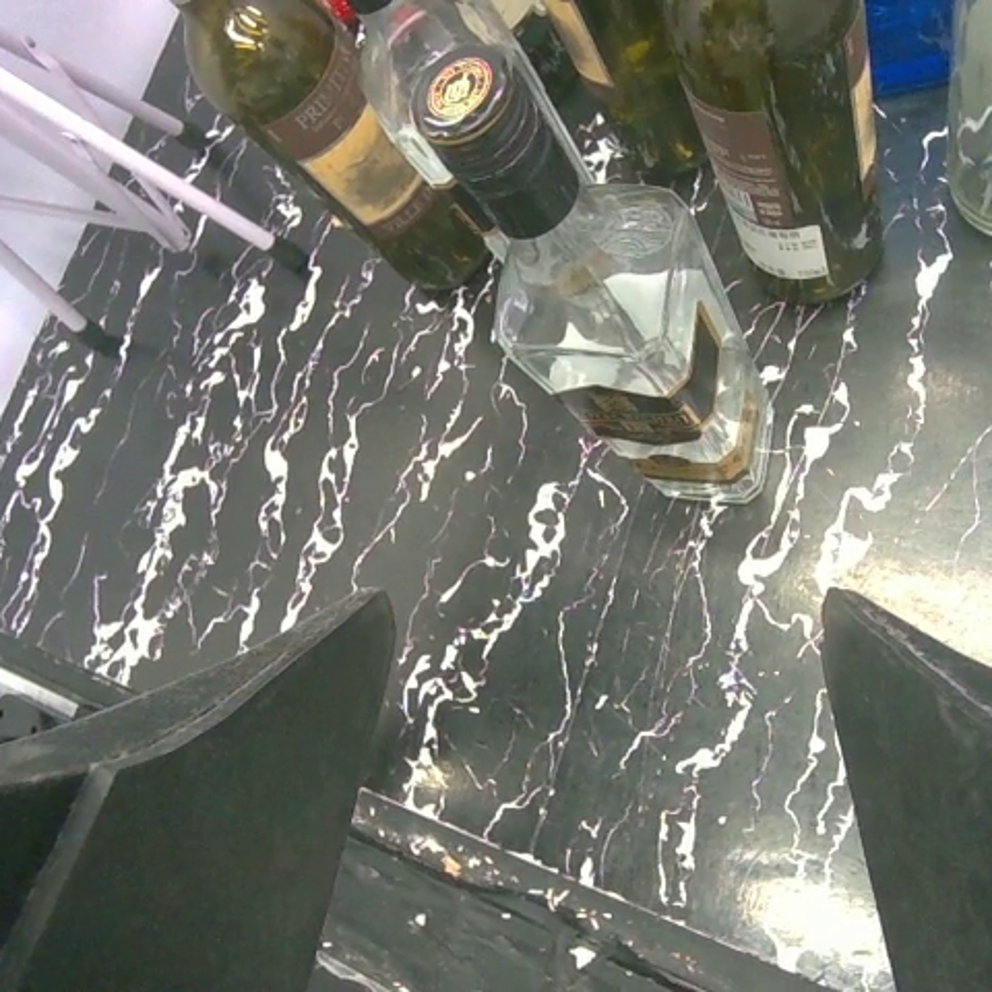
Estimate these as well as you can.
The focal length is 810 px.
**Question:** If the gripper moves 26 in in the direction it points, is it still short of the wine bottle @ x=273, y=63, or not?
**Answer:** no

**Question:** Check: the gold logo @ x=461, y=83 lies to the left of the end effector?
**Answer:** yes

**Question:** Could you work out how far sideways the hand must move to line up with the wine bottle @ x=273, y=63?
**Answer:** About 15.8 cm left, I think.

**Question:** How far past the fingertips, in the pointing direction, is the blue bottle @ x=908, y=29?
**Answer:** Estimated 39.1 cm.

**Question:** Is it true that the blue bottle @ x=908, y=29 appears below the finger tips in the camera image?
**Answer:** No.

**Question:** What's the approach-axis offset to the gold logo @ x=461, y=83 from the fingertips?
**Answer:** Roughly 12.9 cm ahead of the tips.

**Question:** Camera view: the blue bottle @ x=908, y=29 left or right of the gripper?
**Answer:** My answer: right.

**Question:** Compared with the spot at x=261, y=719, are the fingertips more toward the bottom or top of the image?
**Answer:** The fingertips are closer to the top edge than the spot at x=261, y=719.

